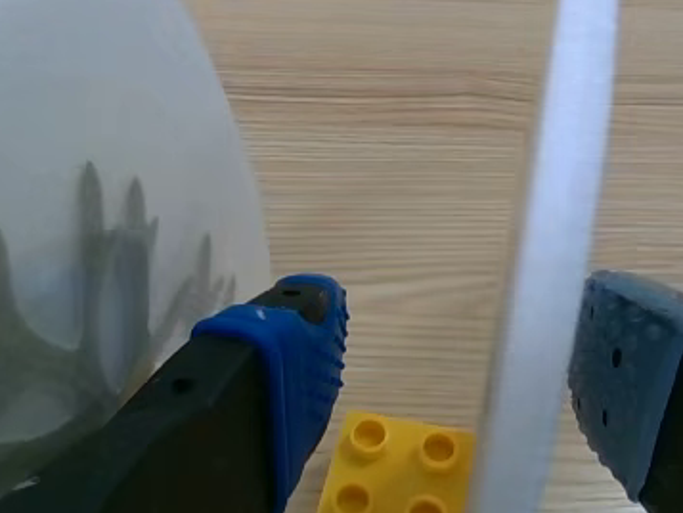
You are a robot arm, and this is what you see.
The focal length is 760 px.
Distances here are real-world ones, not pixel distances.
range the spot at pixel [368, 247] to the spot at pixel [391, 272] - 1.2 cm
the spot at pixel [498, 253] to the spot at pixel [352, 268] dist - 4.6 cm
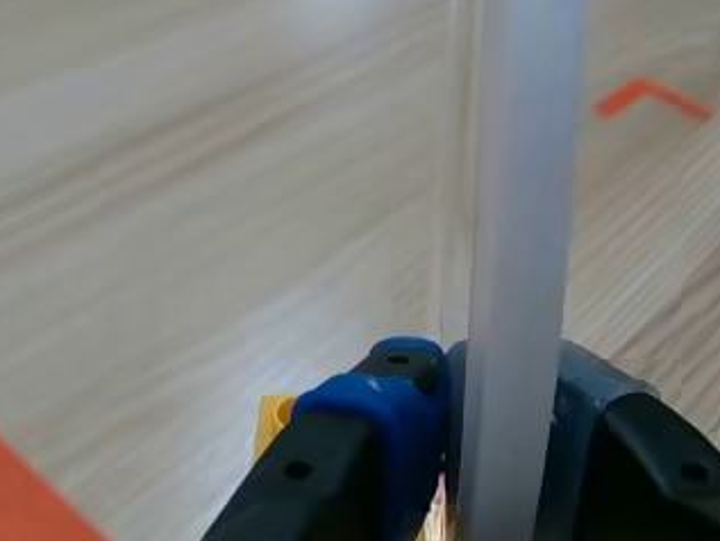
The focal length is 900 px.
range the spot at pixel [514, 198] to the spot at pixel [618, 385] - 5.2 cm
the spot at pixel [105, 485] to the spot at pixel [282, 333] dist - 7.1 cm
